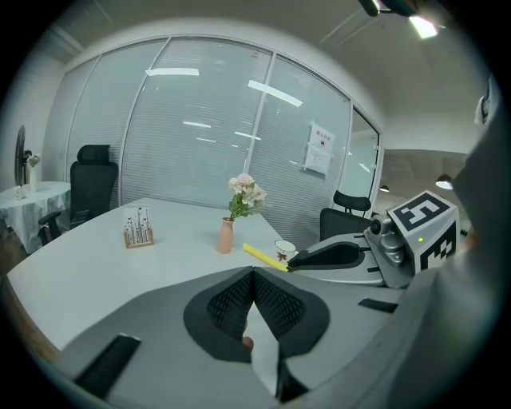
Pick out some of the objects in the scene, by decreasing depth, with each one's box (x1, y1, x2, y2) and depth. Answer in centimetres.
white paper sign: [304, 122, 335, 175]; 110.6 cm
black office chair: [320, 191, 371, 240]; 86.1 cm
pink vase: [217, 217, 234, 254]; 42.4 cm
white flower bouquet: [228, 173, 267, 220]; 38.4 cm

